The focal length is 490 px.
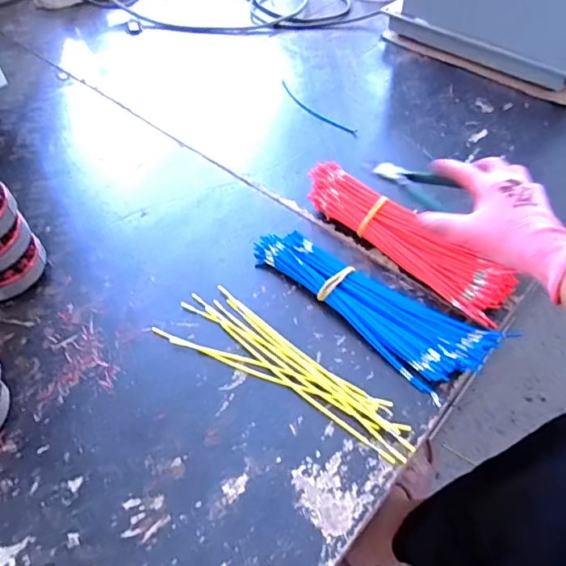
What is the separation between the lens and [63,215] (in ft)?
1.977

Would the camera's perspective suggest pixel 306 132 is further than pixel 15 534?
Yes

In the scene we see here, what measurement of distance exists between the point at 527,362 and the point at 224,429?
883 mm

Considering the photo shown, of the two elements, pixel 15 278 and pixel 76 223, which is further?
pixel 76 223

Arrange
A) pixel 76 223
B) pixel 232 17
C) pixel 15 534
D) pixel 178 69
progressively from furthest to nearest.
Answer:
pixel 232 17
pixel 178 69
pixel 76 223
pixel 15 534

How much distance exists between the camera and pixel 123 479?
0.409 metres

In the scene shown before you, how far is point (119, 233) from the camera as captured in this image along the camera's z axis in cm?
58.1

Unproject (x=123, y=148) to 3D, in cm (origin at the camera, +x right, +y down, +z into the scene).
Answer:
(-21.7, -18.3, 67.6)

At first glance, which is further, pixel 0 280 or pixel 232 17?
pixel 232 17

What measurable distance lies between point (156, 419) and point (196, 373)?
5.3 cm

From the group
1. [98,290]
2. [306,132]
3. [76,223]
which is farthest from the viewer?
[306,132]

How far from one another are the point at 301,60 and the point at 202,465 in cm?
66.3

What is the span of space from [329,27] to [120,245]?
1.948ft

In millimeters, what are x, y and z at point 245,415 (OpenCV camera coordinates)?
(-33, 116, 437)

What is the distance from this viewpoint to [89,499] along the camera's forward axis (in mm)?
400

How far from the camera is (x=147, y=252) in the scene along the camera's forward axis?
1.840 feet

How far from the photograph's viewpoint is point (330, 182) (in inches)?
22.08

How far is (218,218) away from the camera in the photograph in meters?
0.588

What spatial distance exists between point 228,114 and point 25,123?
0.289 meters

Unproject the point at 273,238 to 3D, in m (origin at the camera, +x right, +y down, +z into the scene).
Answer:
(-0.010, -0.049, 0.537)

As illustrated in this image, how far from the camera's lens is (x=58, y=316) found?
20.12 inches

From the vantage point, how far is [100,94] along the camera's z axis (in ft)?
2.458

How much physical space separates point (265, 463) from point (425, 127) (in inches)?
20.49
